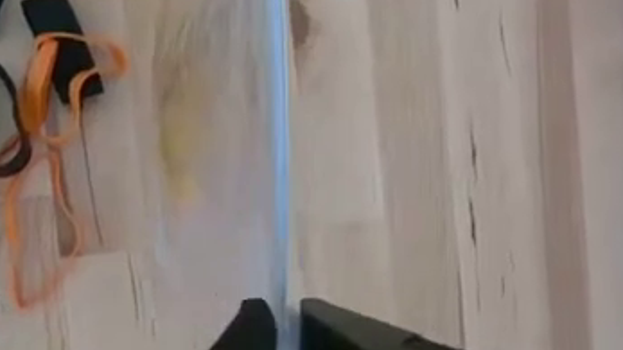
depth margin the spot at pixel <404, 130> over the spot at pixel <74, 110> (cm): 7.4
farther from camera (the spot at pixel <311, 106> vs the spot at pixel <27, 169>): spot at pixel <311, 106>
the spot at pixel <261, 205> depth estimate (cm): 30.8
